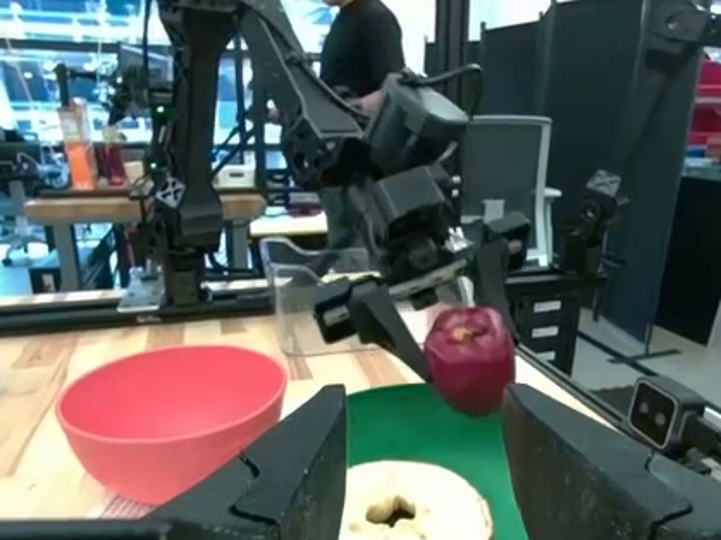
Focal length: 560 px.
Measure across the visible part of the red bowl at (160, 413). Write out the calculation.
True size: about 14.8 cm
Edges: (81, 462), (270, 358)
Size in the image = sqrt((270 - 81)^2 + (462 - 358)^2) = 216 px
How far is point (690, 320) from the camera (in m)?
3.099
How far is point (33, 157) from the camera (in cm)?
340.3
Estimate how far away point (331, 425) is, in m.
0.086
